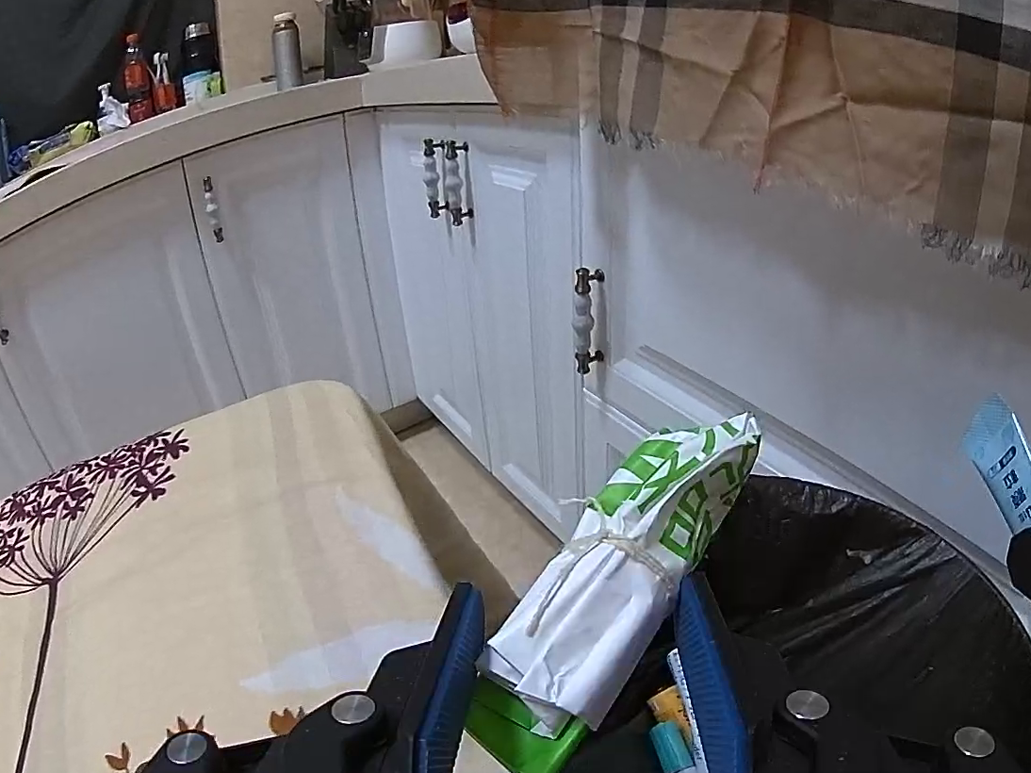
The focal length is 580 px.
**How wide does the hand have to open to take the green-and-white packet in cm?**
2.4 cm

